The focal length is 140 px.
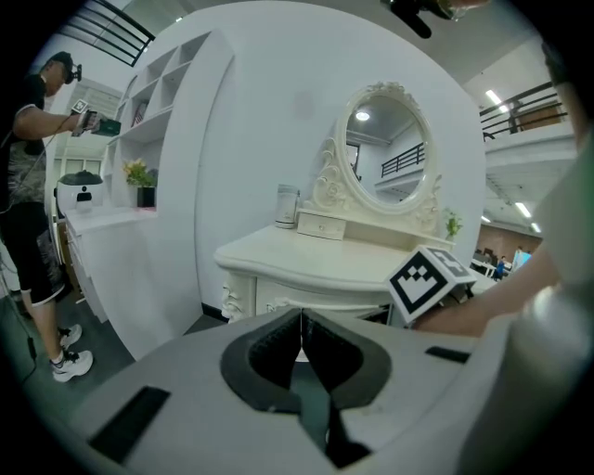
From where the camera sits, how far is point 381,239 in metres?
0.564

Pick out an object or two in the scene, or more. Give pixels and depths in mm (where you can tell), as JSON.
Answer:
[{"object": "small jar", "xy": [286, 205], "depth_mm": 555}, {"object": "oval mirror", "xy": [389, 149]}]

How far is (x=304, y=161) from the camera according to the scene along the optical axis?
597 mm

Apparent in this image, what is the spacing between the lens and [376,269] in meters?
0.274

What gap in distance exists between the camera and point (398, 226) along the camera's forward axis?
1.872 feet

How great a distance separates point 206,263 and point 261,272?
30.00 inches

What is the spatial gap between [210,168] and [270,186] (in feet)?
1.241

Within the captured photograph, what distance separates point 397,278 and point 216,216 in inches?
32.26

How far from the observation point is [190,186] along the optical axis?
637 millimetres

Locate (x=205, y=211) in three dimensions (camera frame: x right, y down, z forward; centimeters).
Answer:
(-52.9, -14.7, 70.6)

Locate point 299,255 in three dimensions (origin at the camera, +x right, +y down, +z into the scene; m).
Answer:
(0.002, 0.040, 0.294)

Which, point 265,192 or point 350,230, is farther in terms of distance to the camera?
point 265,192

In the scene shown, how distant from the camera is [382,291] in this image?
21.3cm

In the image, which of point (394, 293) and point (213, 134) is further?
point (213, 134)

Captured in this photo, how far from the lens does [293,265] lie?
0.242 metres

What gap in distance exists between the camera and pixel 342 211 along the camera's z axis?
0.586 metres

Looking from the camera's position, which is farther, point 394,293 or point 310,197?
point 310,197

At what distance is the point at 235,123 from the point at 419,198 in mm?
1009
